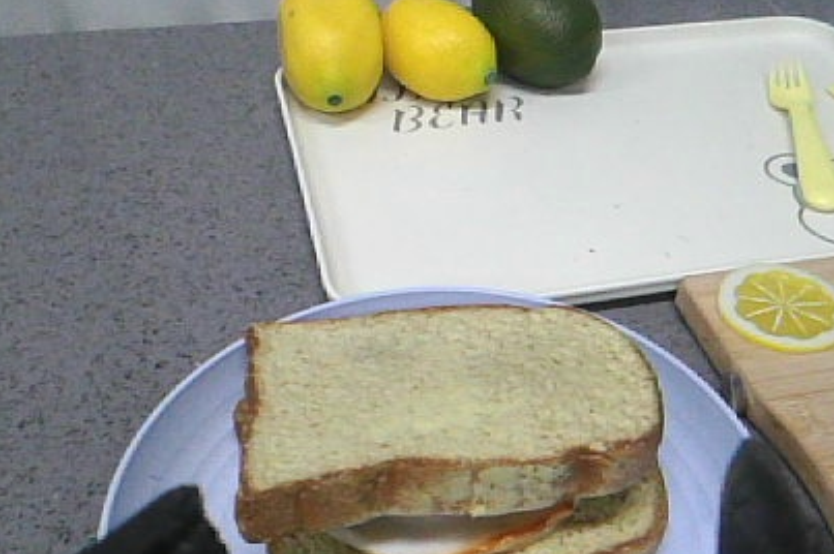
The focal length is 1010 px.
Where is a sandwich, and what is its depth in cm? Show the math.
Location: (452, 472)
Opposite edges: (236, 511), (658, 472)
Span in pixels = √((658 − 236)² + (511 − 472)²) = 424 px
Actual span ≈ 13.4 cm
Depth = focal length × actual span ÷ span in pixels = 1010 × 13.4 ÷ 424 = 31.9 cm
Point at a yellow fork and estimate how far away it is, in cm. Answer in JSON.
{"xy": [787, 85], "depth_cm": 63.0}
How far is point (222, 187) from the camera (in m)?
0.536
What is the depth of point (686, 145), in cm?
58.4
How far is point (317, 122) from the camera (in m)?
0.589
